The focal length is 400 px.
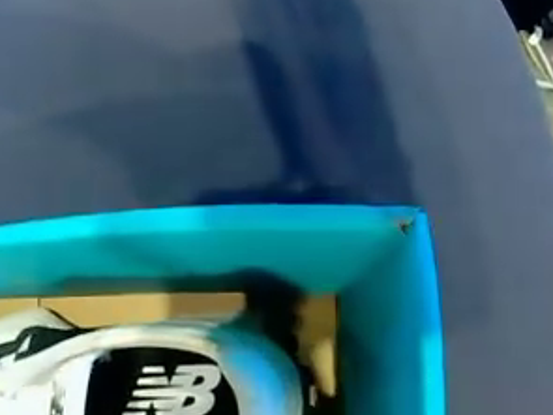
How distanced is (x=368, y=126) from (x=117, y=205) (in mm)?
199

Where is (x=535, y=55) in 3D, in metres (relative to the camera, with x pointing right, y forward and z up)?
(1.103, 1.392, 0.750)

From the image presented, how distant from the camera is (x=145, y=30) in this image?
33.3 cm

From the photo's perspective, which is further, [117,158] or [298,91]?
[298,91]

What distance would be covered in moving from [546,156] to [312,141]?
0.227 metres

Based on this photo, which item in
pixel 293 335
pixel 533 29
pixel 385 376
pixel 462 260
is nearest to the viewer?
pixel 385 376

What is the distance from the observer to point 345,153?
29.7 centimetres

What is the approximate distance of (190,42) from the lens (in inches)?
12.90

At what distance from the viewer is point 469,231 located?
0.928 feet

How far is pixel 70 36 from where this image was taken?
1.092 feet

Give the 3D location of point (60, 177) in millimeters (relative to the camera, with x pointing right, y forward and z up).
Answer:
(-169, 283, 32)

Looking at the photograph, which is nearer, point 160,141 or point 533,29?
point 160,141

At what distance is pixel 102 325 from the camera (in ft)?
0.795

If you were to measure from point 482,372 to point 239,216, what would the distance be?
0.770 feet

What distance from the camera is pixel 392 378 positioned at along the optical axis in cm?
14.4

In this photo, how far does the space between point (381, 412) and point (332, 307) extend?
105 millimetres

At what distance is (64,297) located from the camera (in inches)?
9.85

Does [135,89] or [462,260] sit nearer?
[462,260]

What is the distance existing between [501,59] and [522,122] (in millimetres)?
79

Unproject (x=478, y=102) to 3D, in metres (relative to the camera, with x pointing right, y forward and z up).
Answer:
(0.182, 0.325, 0.107)

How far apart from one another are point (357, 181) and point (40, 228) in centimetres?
21.9

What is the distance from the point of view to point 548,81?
4.428 feet

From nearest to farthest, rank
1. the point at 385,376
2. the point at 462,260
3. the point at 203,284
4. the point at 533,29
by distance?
the point at 385,376, the point at 203,284, the point at 462,260, the point at 533,29
